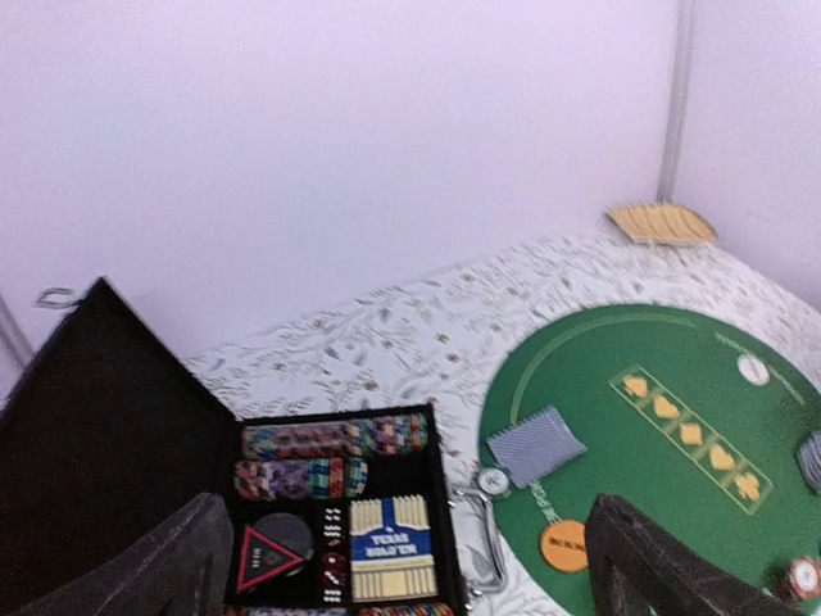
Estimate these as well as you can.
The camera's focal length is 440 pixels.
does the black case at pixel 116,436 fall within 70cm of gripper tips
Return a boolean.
true

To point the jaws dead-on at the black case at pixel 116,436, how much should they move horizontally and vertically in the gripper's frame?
left 22.5cm and down 12.5cm

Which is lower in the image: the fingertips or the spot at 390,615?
the spot at 390,615

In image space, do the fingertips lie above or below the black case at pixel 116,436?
below

